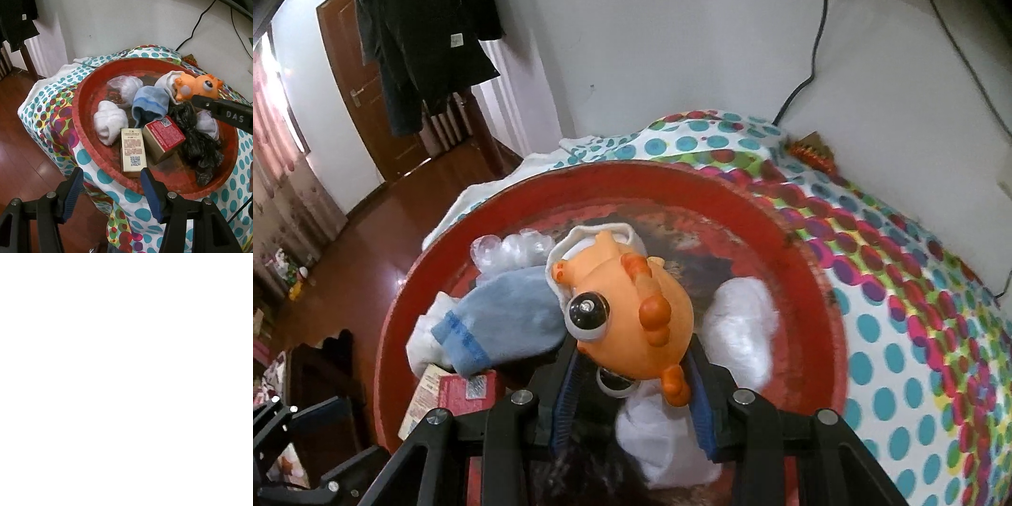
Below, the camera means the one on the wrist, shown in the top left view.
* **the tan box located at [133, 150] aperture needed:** 30 millimetres.
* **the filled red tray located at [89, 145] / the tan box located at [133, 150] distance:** 55 millimetres.
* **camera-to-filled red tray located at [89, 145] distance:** 151 millimetres.
